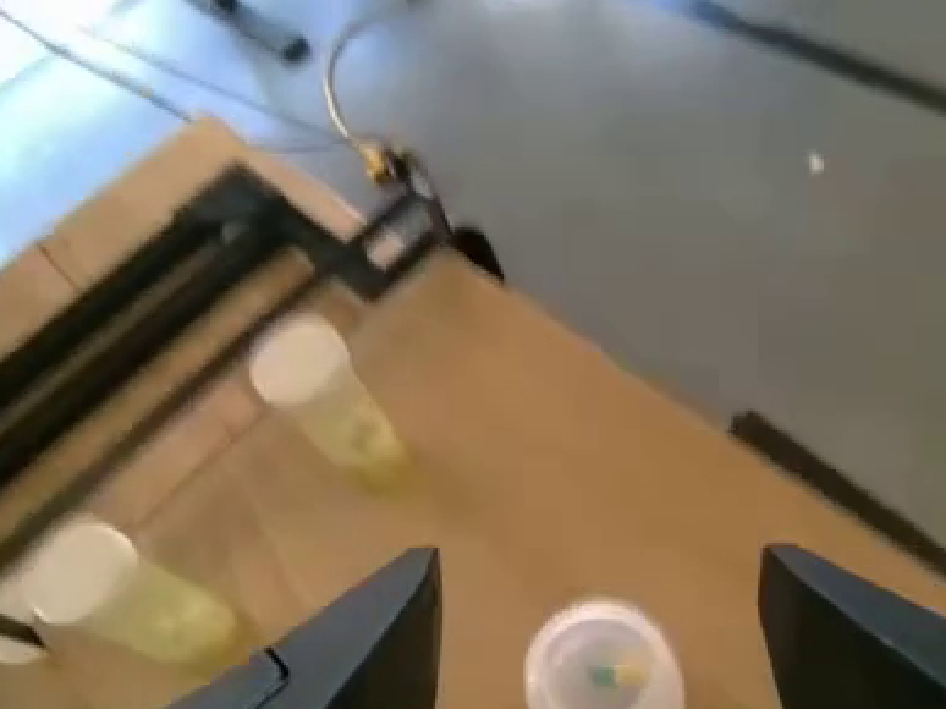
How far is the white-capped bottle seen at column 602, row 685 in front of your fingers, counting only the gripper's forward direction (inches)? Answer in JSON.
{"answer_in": 3.4}
